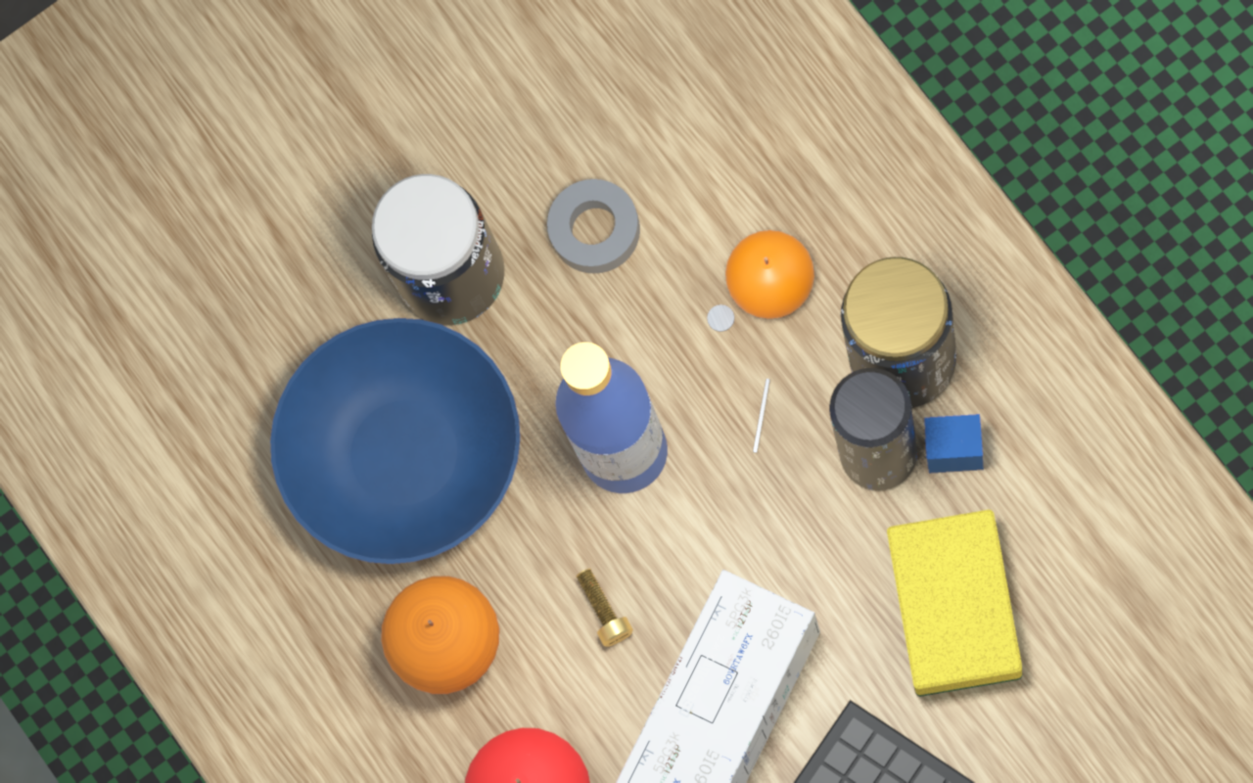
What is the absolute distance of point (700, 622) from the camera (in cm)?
253.6

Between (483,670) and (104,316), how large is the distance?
1.261 ft

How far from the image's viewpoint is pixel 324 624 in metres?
2.633

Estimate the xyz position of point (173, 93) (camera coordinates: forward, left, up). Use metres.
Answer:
(2.741, 0.321, 0.212)

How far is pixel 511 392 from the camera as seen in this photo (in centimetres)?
261.6

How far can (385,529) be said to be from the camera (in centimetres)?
263.4

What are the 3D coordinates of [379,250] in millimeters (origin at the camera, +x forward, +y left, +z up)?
(2567, 164, 94)

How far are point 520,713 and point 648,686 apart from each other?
88mm

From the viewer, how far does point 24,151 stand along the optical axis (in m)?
2.742

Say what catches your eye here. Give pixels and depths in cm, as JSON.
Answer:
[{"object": "bowl", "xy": [394, 440], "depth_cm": 265.6}]

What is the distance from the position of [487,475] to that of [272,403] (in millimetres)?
164

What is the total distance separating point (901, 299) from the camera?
2.505m

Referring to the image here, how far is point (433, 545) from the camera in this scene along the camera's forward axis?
260.8 cm

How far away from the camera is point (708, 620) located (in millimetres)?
2536

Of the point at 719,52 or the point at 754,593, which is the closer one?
the point at 754,593

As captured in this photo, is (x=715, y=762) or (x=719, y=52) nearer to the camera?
(x=715, y=762)

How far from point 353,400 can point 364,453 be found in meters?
0.038
